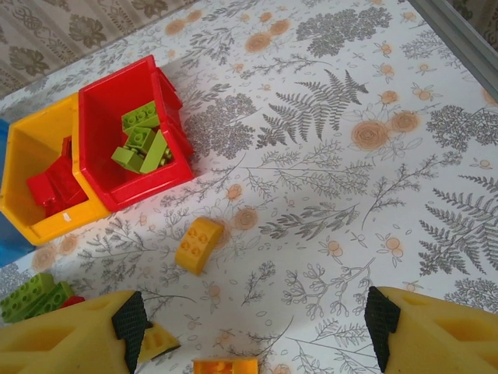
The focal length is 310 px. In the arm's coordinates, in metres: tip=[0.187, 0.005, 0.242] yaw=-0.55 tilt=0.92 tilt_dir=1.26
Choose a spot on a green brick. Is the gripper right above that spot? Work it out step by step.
Green brick: pixel (16, 305)
Spot straight below the gripper: (324, 322)
Gap right in the picture ≈ -0.375 m
Gap up in the picture ≈ 0.025 m
Picture right, in the arm's axes = (cos(yaw), sin(yaw)) = (cos(-0.55), sin(-0.55)) = (0.853, -0.523)
Picture up, in the arm's axes = (-sin(yaw), cos(yaw)) = (0.523, 0.853)
Move = gap right · picture right + gap up · picture up = -0.375 · (0.853, -0.523) + 0.025 · (0.523, 0.853) = (-0.307, 0.217) m
Goal = tip + move = (0.187, 0.005) + (-0.307, 0.217) = (-0.120, 0.222) m
Length of the move = √((-0.307)² + 0.217²) = 0.376 m
Lined up (within 0.02 m)? 0.376 ≥ 0.02, so no
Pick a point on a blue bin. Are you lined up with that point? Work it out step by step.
Blue bin: pixel (14, 245)
Spot straight below the gripper: (324, 322)
Gap right in the picture ≈ -0.380 m
Gap up in the picture ≈ 0.095 m
Picture right, in the arm's axes = (cos(yaw), sin(yaw)) = (cos(-0.55), sin(-0.55)) = (0.853, -0.523)
Picture up, in the arm's axes = (-sin(yaw), cos(yaw)) = (0.523, 0.853)
Move = gap right · picture right + gap up · picture up = -0.380 · (0.853, -0.523) + 0.095 · (0.523, 0.853) = (-0.274, 0.280) m
Goal = tip + move = (0.187, 0.005) + (-0.274, 0.280) = (-0.087, 0.285) m
Length of the move = √((-0.274)² + 0.280²) = 0.392 m
Lined up (within 0.02 m)? 0.392 ≥ 0.02, so no
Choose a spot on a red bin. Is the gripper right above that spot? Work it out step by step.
Red bin: pixel (141, 83)
Spot straight below the gripper: (324, 322)
Gap right in the picture ≈ -0.214 m
Gap up in the picture ≈ 0.311 m
Picture right, in the arm's axes = (cos(yaw), sin(yaw)) = (cos(-0.55), sin(-0.55)) = (0.853, -0.523)
Picture up, in the arm's axes = (-sin(yaw), cos(yaw)) = (0.523, 0.853)
Move = gap right · picture right + gap up · picture up = -0.214 · (0.853, -0.523) + 0.311 · (0.523, 0.853) = (-0.020, 0.377) m
Goal = tip + move = (0.187, 0.005) + (-0.020, 0.377) = (0.167, 0.382) m
Length of the move = √((-0.020)² + 0.377²) = 0.378 m
Lined up (within 0.02 m)? 0.378 ≥ 0.02, so no
